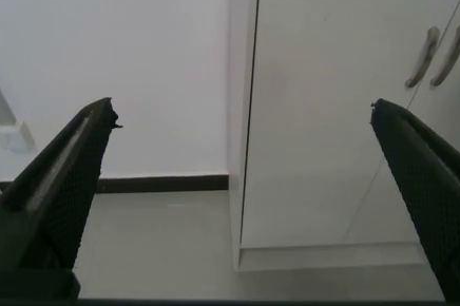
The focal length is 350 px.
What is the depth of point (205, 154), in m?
1.017
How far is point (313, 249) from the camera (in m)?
0.989
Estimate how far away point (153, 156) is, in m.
1.013
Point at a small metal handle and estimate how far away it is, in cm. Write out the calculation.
Position in the image: (433, 33)
Opposite edges: (411, 87), (437, 27)
Span in the image = √((437 - 411)² + (87 - 27)²) = 65 px
Physical span ≈ 9.1 cm
Depth = focal length × physical span / span in the image = 350 × 9.1 / 65 = 49.0 cm
